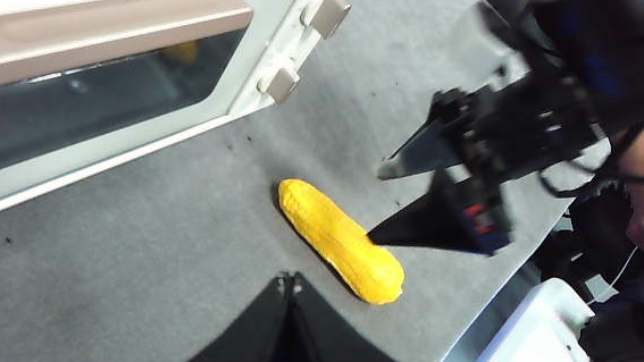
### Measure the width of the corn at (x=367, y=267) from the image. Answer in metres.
~0.040 m

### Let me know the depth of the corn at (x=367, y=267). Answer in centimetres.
~41.5 cm

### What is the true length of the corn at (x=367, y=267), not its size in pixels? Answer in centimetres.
~13.5 cm

